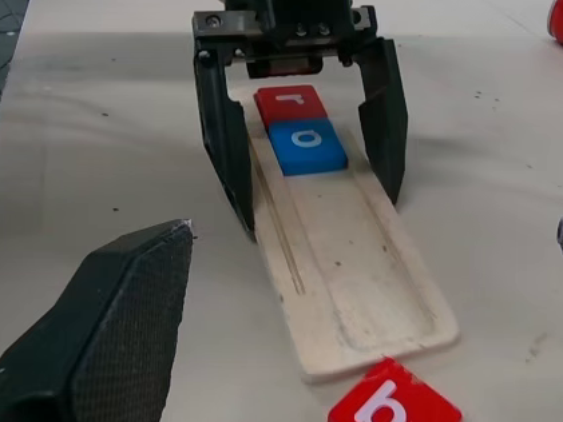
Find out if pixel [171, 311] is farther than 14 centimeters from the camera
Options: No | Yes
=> No
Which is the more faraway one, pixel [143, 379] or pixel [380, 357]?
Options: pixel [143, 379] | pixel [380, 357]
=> pixel [380, 357]
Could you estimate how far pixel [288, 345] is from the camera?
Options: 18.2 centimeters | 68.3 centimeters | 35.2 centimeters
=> 18.2 centimeters
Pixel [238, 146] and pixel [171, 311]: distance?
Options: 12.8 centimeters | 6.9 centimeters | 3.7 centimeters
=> 12.8 centimeters
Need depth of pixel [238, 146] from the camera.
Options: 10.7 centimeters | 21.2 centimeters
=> 21.2 centimeters
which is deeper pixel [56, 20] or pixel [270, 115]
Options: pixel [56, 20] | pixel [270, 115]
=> pixel [56, 20]
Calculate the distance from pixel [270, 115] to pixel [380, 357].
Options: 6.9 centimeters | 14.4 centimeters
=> 14.4 centimeters
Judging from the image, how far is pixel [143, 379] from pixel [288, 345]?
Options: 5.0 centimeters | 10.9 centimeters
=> 10.9 centimeters
